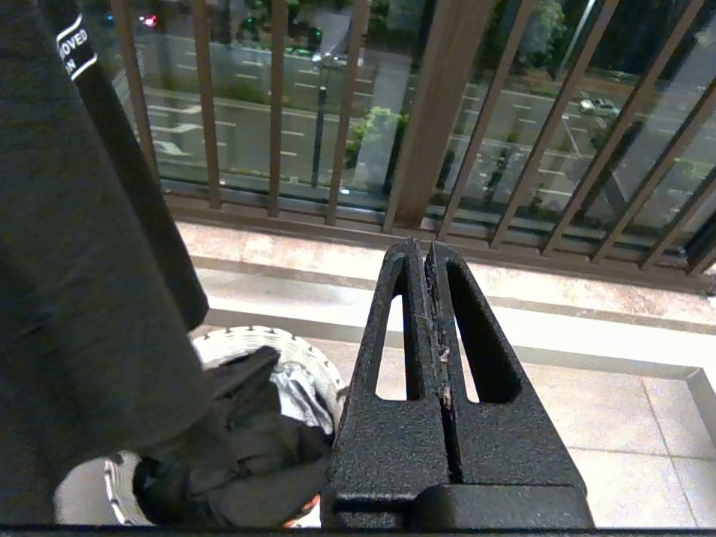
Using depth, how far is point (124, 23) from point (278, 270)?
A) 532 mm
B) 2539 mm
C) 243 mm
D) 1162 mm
A
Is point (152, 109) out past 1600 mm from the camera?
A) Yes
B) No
B
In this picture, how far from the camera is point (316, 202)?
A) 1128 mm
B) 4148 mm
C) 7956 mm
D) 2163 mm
A
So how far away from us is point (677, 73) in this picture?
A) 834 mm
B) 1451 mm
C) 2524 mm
A
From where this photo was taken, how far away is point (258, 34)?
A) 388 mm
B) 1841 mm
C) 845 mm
C
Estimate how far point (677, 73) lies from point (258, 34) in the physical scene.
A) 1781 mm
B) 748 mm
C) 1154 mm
B
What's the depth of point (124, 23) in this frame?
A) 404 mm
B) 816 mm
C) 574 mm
B
